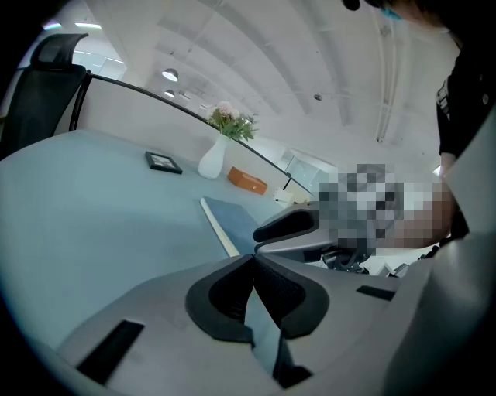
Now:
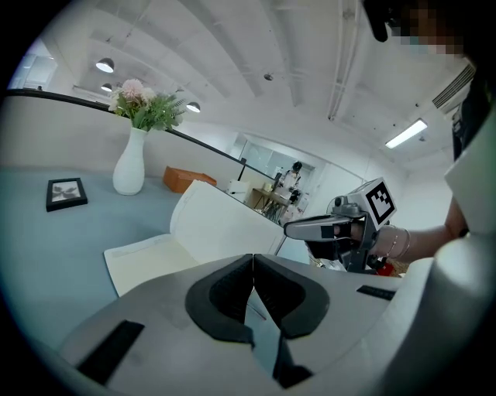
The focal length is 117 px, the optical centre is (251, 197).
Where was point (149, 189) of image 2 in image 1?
[220, 179]
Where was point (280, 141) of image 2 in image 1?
[327, 160]
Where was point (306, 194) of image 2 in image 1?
hidden
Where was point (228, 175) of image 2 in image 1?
[275, 184]
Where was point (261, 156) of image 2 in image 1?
[306, 173]
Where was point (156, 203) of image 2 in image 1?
[226, 189]
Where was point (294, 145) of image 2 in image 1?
[340, 165]
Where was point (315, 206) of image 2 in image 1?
hidden
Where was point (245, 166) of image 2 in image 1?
[290, 179]
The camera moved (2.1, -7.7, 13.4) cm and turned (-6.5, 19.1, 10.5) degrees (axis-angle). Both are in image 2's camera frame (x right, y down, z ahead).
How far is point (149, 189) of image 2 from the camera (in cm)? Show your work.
Same point in image 1: (220, 179)
Lens distortion: too large to triangulate
Estimated depth ≈ 36.3 cm
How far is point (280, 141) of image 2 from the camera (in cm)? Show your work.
Same point in image 1: (327, 160)
Lens distortion: too large to triangulate
Estimated depth ≈ 331.9 cm
